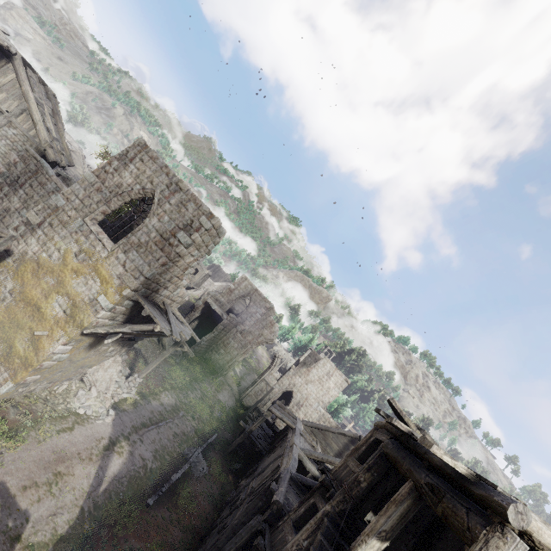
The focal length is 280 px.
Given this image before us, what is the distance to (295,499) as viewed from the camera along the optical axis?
1137 centimetres

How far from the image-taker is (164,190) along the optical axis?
12875mm

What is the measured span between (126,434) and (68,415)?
3198 mm

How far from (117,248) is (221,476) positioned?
16.4 m

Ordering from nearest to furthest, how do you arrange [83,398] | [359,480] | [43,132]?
[359,480], [83,398], [43,132]

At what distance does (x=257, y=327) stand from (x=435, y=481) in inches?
1200

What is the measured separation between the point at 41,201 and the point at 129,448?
13419 millimetres

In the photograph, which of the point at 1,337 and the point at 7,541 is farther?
the point at 1,337

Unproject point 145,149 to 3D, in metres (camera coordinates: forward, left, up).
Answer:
(13.43, 6.36, 6.15)

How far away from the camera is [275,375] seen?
3356cm

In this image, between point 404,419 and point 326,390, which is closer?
point 404,419

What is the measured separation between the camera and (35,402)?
12.0 metres

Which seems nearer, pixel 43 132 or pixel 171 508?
pixel 171 508

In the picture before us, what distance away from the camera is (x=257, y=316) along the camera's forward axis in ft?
116

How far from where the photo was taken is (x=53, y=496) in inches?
385

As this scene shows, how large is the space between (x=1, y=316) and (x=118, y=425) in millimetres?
7735

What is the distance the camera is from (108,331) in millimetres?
11820

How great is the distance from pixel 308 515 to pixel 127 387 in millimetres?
13177

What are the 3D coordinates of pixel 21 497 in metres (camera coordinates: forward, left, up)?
(9.00, 8.31, -7.24)

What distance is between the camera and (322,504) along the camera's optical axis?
334 inches

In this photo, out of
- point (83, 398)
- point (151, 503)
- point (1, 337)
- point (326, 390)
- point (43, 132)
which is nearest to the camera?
point (1, 337)

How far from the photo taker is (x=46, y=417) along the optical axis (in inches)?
469

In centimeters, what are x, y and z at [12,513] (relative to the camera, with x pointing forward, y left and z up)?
(850, 811, -734)
